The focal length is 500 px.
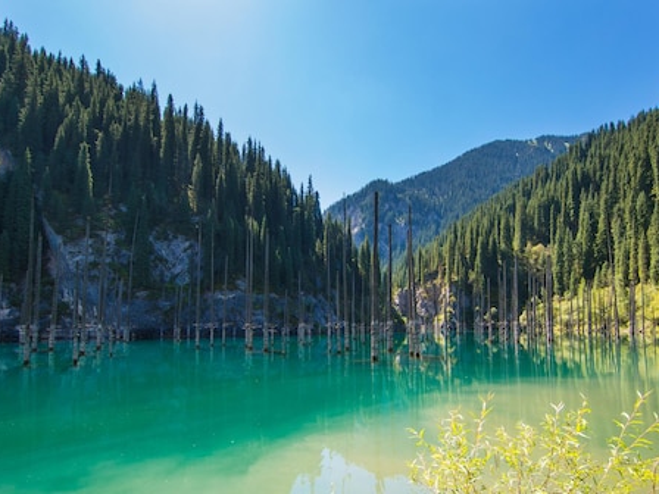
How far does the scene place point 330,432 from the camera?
15.6 meters

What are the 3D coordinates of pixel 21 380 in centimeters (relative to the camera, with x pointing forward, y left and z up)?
(2777, 1703, -736)

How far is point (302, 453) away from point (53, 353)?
126ft

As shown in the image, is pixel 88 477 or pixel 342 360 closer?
pixel 88 477

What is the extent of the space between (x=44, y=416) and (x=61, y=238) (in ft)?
185

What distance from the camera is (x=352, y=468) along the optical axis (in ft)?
38.8

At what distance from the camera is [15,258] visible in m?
63.9

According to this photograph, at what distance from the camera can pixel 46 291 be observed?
63.0 m

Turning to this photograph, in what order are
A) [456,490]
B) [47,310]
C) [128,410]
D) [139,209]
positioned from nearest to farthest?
[456,490], [128,410], [47,310], [139,209]

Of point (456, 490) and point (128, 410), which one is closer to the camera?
point (456, 490)

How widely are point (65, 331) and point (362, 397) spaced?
5341 cm

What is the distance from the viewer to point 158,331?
72733 millimetres

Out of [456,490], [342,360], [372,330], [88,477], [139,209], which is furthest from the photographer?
[139,209]

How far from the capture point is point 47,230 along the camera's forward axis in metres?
69.4

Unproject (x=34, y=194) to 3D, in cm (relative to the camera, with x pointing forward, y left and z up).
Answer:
(7359, 4320, 766)

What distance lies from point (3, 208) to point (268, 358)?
4958 cm

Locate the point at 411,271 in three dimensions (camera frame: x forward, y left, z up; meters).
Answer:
(33.39, -5.48, -1.62)

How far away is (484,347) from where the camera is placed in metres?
57.8

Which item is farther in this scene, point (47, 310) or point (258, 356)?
point (47, 310)

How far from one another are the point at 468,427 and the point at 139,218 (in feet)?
236

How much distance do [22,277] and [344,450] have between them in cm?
6191

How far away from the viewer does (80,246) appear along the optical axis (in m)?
67.8

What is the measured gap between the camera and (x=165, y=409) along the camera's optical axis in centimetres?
1991
